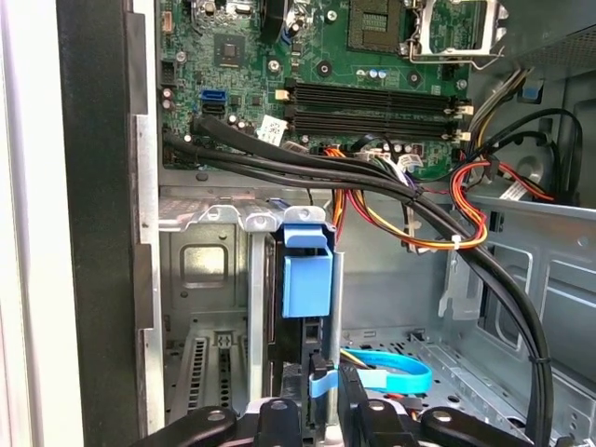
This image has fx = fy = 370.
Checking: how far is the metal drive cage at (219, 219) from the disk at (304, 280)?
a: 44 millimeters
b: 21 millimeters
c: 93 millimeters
a

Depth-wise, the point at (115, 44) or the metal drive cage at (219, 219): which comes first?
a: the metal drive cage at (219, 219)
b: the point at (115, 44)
b

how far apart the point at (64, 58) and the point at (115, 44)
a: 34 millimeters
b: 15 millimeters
b

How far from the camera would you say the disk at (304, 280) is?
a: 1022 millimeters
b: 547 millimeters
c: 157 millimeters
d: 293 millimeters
c

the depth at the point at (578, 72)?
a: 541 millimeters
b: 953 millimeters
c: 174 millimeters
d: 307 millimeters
d

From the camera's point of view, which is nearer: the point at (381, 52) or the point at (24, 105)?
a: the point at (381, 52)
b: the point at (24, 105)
b

